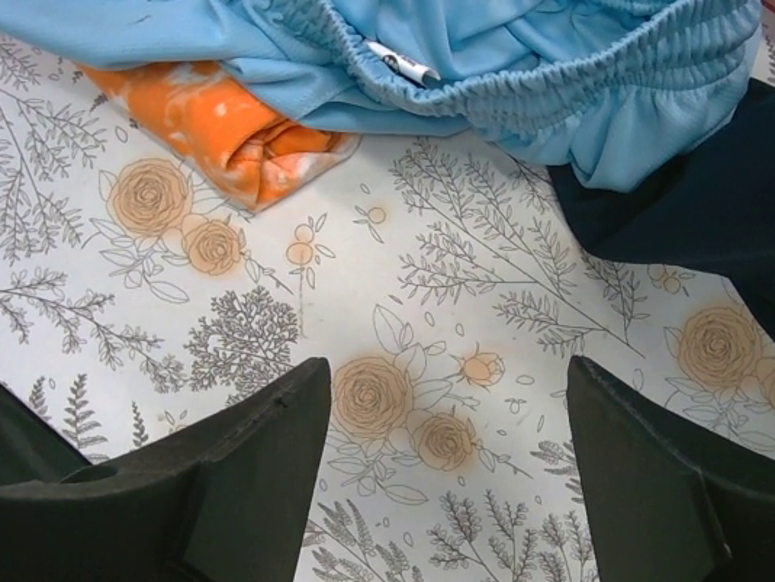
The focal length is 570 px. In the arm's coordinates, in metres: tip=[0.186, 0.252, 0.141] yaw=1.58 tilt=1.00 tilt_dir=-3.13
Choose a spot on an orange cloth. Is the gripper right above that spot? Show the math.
Orange cloth: pixel (257, 154)
Where the gripper would land: (450, 370)
Error right in the image ≈ -0.087 m
Error up in the image ≈ 0.095 m
Image right, in the arm's axes = (cos(yaw), sin(yaw)) = (cos(1.58), sin(1.58)) = (-0.009, 1.000)
Image up, in the arm's axes = (-sin(yaw), cos(yaw)) = (-1.000, -0.009)
Move = error right × image right + error up × image up = -0.087 × (-0.009, 1.000) + 0.095 × (-1.000, -0.009) = (-0.094, -0.088) m
Goal = tip + move = (0.186, 0.252) + (-0.094, -0.088) = (0.092, 0.164) m
Length of the move = √((-0.094)² + (-0.088)²) = 0.129 m
Lined up (within 0.02 m)? 0.129 ≥ 0.02, so no
